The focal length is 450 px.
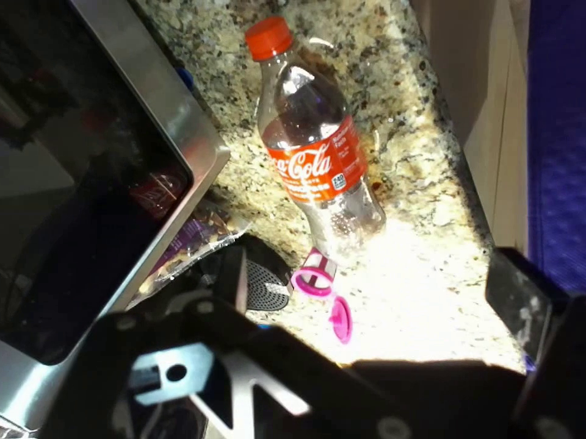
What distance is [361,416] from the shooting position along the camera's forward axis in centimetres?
7.1

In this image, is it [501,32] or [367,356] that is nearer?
[367,356]

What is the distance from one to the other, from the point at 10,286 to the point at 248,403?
216 millimetres

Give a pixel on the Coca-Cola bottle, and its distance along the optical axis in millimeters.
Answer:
(315,149), 323 millimeters

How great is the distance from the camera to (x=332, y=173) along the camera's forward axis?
339mm

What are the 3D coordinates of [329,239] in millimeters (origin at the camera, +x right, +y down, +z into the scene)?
(33, 18, 404)

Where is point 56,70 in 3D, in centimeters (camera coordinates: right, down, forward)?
(-15.6, -9.8, 29.2)

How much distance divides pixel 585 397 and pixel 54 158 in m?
0.300

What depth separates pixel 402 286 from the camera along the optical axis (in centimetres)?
51.8

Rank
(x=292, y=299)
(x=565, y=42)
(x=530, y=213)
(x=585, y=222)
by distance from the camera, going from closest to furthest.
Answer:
(x=585, y=222) → (x=530, y=213) → (x=565, y=42) → (x=292, y=299)

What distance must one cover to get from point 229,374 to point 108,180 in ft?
0.833

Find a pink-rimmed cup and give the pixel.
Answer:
(323, 261)

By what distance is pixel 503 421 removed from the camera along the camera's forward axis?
82 mm

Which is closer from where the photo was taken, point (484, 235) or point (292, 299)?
point (484, 235)

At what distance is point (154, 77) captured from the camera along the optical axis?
347mm

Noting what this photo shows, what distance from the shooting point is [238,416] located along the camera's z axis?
3.90 inches

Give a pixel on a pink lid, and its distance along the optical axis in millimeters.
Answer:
(342, 319), 476 millimeters

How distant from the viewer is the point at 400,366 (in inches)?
3.83

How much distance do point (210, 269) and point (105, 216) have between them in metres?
0.282

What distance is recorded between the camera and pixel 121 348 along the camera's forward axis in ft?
0.318
